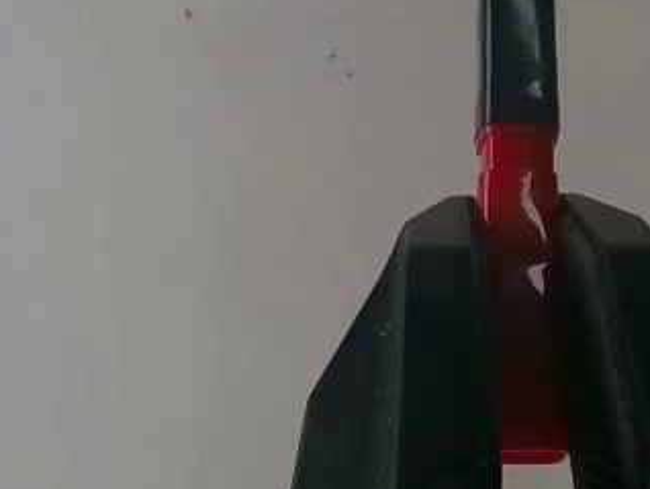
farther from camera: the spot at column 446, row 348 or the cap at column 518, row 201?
The cap at column 518, row 201
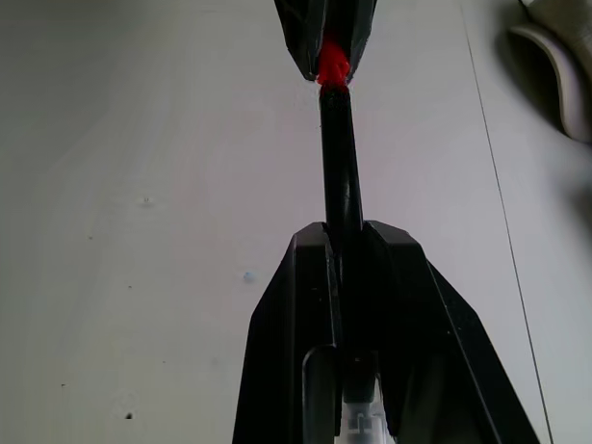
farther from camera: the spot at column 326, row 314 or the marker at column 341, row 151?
The marker at column 341, row 151
